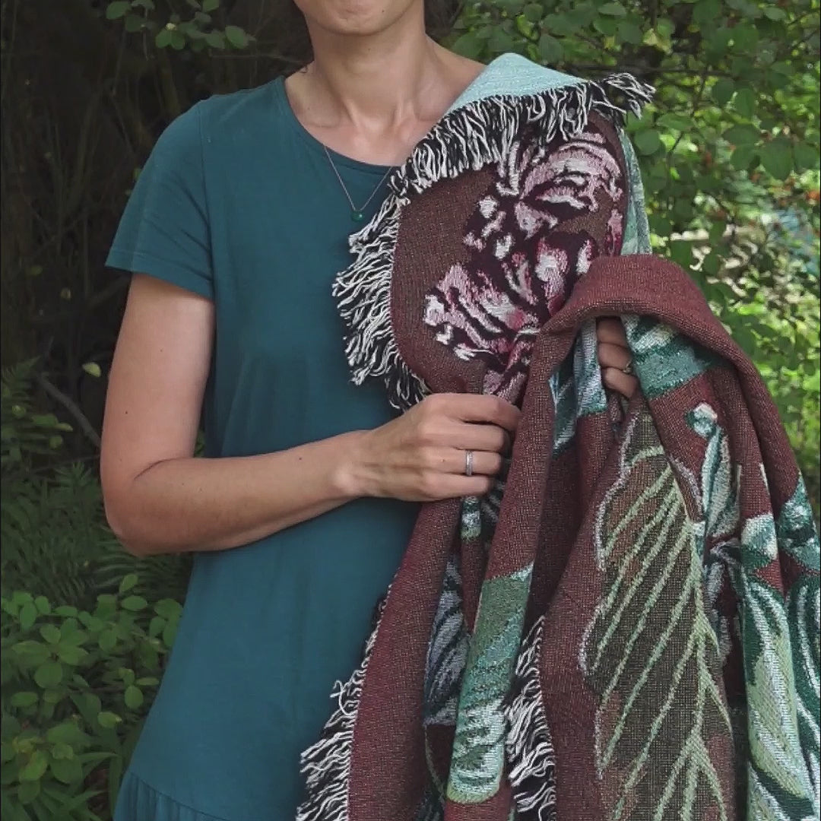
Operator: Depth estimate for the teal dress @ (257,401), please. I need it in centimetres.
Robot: 108.2 cm.
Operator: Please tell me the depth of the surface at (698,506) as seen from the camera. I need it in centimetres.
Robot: 94.9 cm.
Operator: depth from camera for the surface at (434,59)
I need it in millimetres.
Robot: 1132 mm.
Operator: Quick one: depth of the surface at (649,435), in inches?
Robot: 37.2 in.
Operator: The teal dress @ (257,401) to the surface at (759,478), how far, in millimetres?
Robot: 325 mm.
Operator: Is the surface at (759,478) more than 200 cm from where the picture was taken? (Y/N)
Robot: N.
